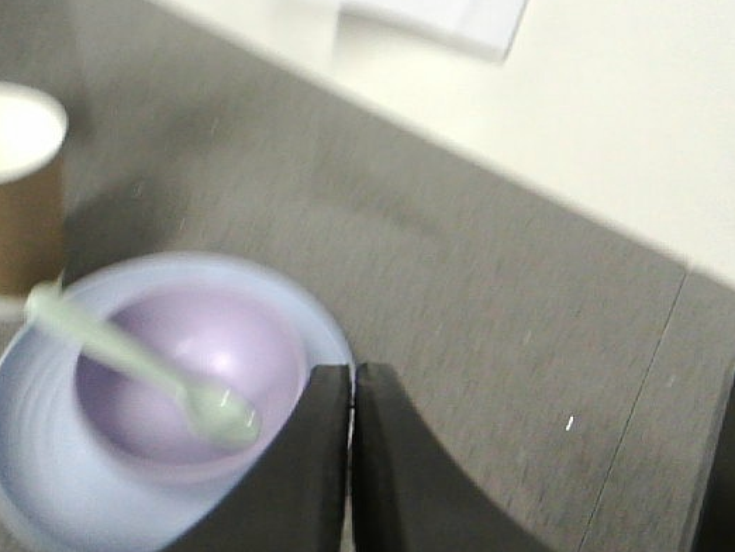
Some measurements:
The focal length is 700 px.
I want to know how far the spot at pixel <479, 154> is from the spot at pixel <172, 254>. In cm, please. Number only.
33
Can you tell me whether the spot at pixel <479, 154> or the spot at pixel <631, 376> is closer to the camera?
spot at pixel <631, 376>
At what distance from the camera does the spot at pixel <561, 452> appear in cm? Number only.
48
